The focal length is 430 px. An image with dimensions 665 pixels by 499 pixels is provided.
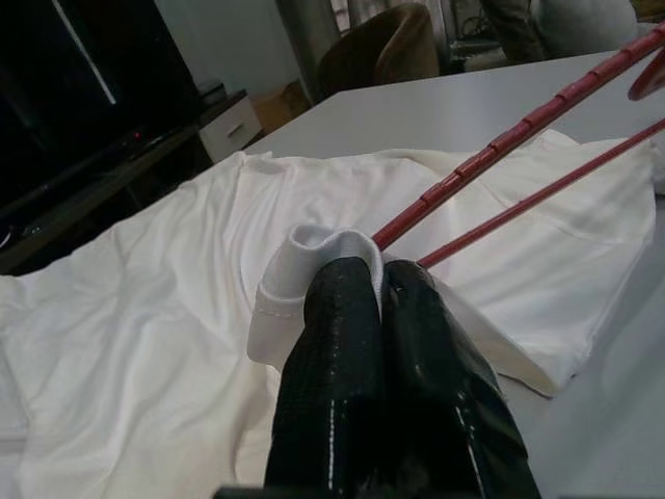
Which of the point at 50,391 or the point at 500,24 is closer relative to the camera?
the point at 50,391

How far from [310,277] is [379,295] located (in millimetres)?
21

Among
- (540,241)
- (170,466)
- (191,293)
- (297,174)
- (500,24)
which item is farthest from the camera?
(500,24)

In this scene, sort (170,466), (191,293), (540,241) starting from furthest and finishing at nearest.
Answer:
(191,293), (540,241), (170,466)

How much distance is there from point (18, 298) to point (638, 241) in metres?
0.604

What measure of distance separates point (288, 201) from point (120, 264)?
0.698ft

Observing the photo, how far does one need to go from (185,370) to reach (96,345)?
0.318 ft

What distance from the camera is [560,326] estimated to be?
0.678 feet

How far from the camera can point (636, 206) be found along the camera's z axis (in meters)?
0.262

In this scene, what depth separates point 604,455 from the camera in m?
0.161

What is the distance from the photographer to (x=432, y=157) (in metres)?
0.430

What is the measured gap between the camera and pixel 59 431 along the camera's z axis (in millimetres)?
233

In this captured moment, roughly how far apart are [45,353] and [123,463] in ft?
0.516

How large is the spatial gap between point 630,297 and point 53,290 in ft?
1.840

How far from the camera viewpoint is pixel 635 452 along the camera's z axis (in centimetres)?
15.8

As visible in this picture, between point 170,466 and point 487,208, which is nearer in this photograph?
point 170,466

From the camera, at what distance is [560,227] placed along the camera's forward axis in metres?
0.271

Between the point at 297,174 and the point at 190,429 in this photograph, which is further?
the point at 297,174

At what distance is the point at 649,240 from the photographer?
9.31 inches

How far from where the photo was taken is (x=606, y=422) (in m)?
0.168

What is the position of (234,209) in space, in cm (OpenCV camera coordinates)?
(-11.9, -4.5, 50.0)

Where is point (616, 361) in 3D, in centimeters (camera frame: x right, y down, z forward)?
(12.4, 5.0, 18.4)

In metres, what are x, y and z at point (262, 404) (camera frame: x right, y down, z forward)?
(-0.039, 0.084, 0.223)
